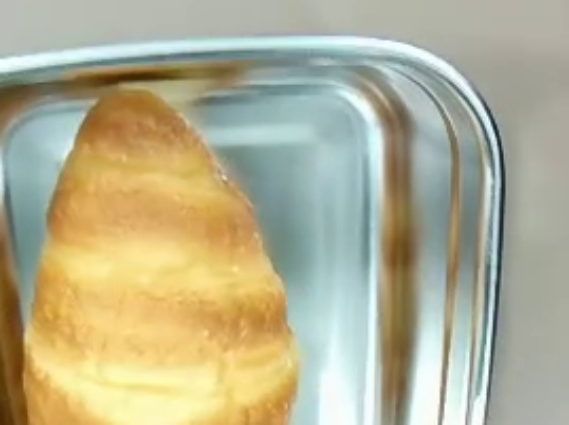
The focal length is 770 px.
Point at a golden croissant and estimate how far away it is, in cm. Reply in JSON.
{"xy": [157, 364], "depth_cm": 16.5}
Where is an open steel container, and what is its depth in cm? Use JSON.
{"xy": [447, 142], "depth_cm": 16.1}
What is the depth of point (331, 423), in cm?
22.5
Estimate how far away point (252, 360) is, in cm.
17.2
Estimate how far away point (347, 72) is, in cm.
17.8
